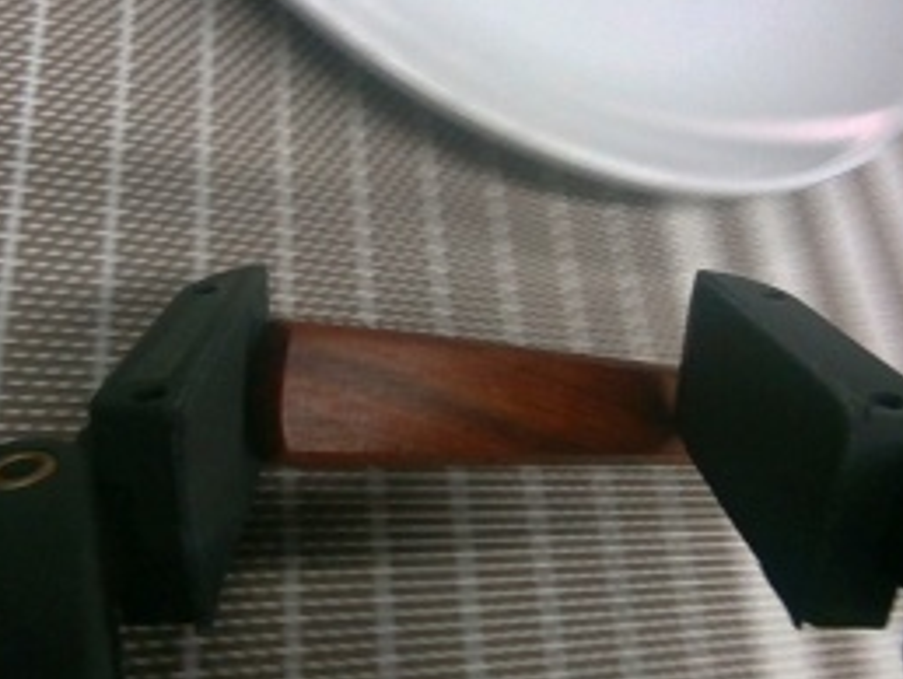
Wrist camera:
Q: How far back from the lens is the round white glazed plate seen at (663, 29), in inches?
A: 7 in.
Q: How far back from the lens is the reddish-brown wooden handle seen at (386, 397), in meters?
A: 0.09 m.
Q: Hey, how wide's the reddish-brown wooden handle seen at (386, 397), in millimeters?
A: 14 mm.
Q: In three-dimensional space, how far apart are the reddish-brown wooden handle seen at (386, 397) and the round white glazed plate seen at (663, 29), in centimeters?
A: 13 cm.
